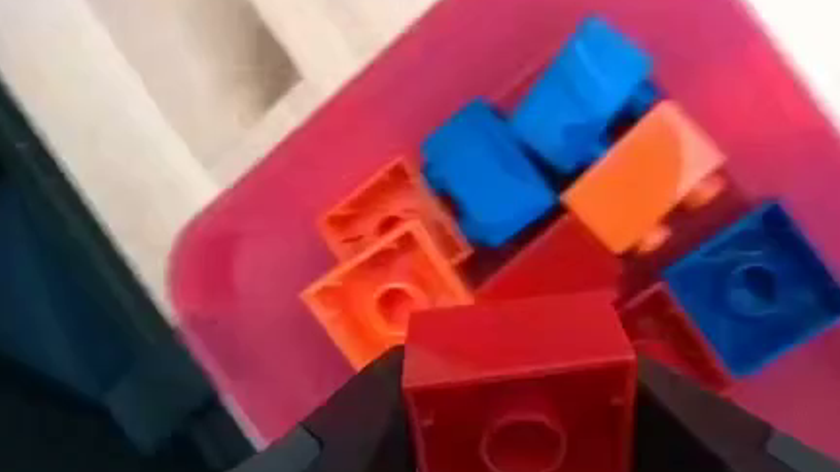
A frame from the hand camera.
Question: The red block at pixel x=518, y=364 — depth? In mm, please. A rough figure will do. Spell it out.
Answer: Eighty-six millimetres.

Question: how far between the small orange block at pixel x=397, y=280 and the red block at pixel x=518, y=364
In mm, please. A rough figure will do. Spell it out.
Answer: Sixty-nine millimetres.

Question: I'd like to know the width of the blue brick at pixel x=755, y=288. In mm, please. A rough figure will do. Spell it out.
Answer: Twenty-nine millimetres.

